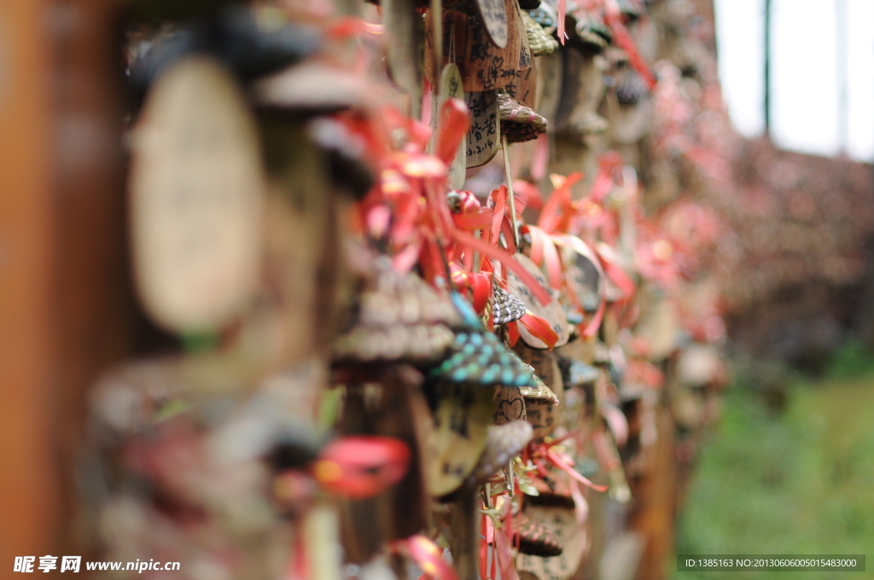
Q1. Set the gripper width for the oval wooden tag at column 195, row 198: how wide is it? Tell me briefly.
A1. Approximately 49 millimetres.

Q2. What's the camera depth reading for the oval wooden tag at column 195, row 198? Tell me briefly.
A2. 383 millimetres from the camera.

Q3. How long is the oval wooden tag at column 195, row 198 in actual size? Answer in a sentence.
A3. It's about 105 millimetres long.

